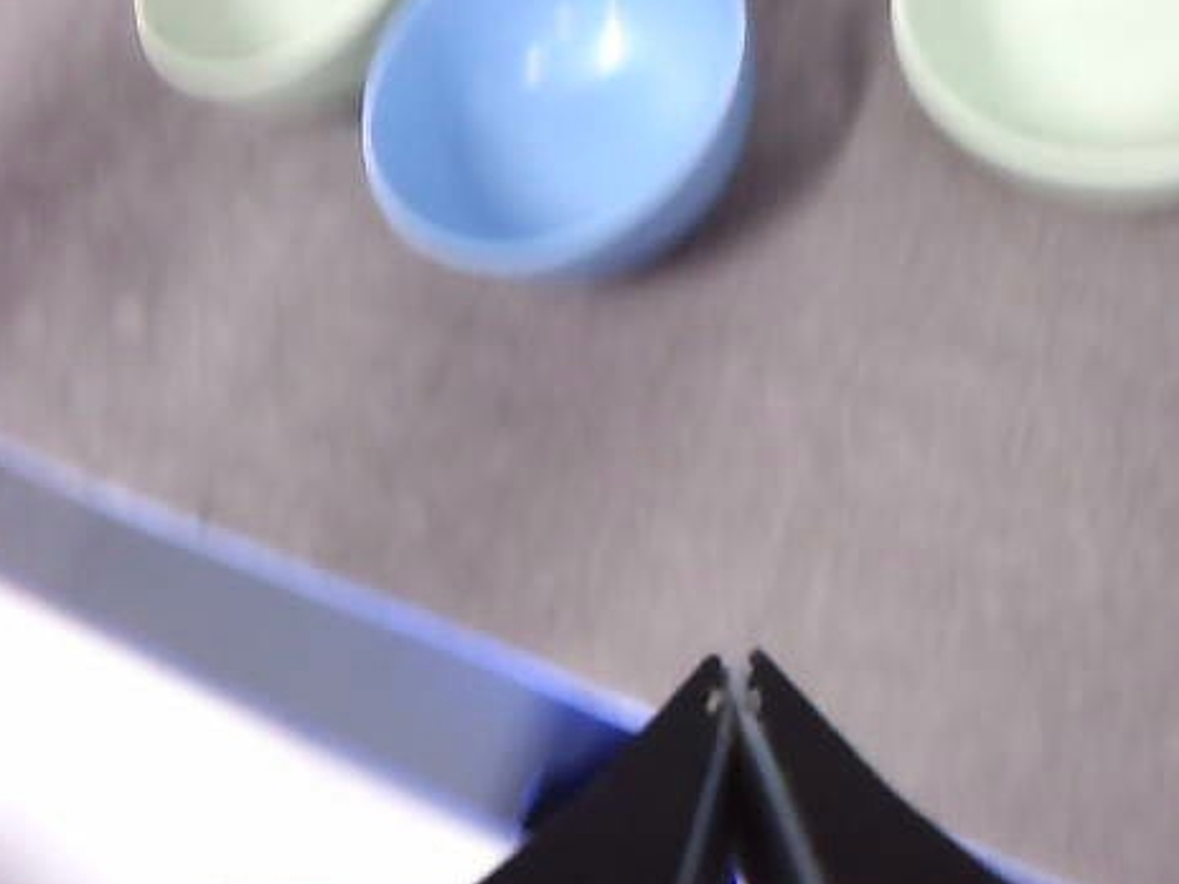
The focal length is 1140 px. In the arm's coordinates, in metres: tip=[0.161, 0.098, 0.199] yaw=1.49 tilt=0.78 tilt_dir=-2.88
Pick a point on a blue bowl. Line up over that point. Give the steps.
Blue bowl: pixel (560, 85)
Where the gripper would land: (961, 802)
Error right in the picture ≈ -0.131 m
Error up in the picture ≈ 0.258 m
Picture right, in the arm's axes = (cos(yaw), sin(yaw)) = (cos(1.49), sin(1.49)) = (0.081, 0.997)
Picture up, in the arm's axes = (-sin(yaw), cos(yaw)) = (-0.997, 0.081)
Move = error right · picture right + error up · picture up = -0.131 · (0.081, 0.997) + 0.258 · (-0.997, 0.081) = (-0.268, -0.110) m
Goal = tip + move = (0.161, 0.098) + (-0.268, -0.110) = (-0.107, -0.012) m
Length of the move = √((-0.268)² + (-0.110)²) = 0.290 m
Lined up before moving (within 0.02 m)? 0.290 ≥ 0.02, so no
